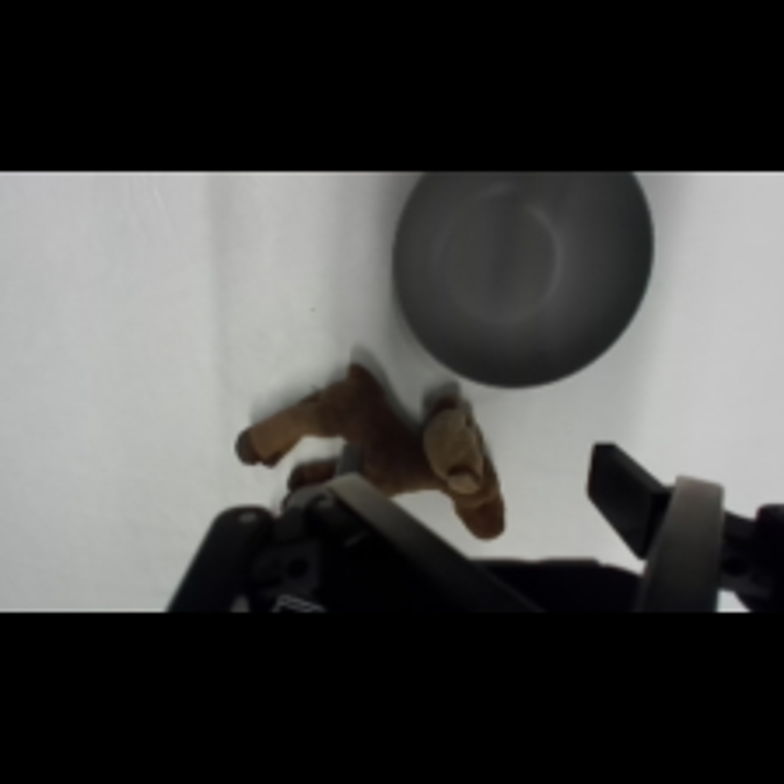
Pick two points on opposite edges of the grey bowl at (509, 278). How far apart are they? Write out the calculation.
True span ≈ 17.9 cm
Opposite edges: (397, 280), (645, 280)
Apparent span = 645 - 397 = 248 px
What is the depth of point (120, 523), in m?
0.408
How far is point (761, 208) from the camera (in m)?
0.339
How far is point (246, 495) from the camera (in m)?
0.401
